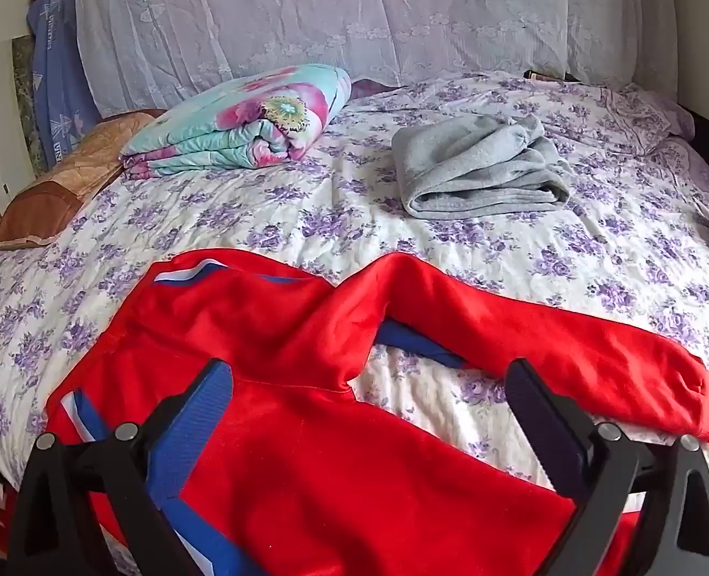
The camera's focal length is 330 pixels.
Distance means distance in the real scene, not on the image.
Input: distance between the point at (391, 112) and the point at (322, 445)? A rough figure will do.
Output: Estimated: 73 centimetres.
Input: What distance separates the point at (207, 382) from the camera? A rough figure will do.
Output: Close to 9 centimetres.
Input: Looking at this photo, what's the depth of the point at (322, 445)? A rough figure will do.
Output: 19 centimetres or so.
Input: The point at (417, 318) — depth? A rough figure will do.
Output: It's 25 centimetres away.
